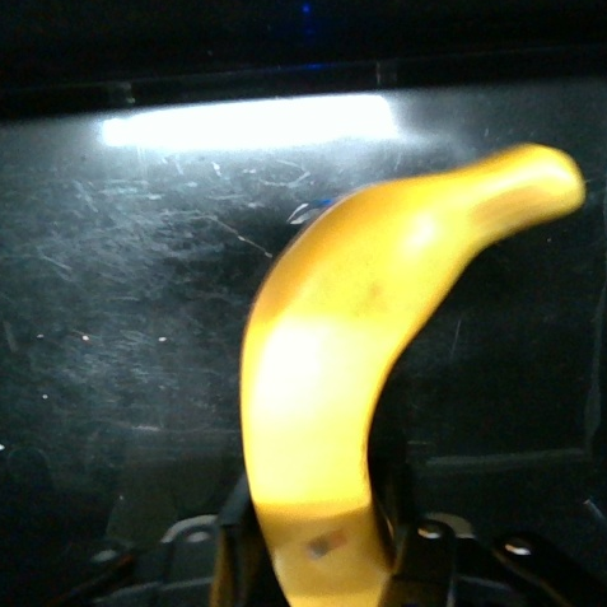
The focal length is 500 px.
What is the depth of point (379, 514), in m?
0.139
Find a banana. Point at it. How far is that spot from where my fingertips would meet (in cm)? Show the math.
Where the fingertips would meet: pixel (329, 493), depth ≈ 16.4 cm
Banana: pixel (331, 378), depth ≈ 12.4 cm
Forward = object depth - fingertip depth = 12.4 - 16.4 = -4.0 cm
Right of the fingertips ≈ 0.3 cm
Down from the fingertips ≈ -4.4 cm
Straight-line distance = sqrt(forward^2 + right^2 + down^2) = sqrt((-4.0)^2 + 0.3^2 + (-4.4)^2) = 6.0 cm
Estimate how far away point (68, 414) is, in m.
0.156
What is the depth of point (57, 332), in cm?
14.9
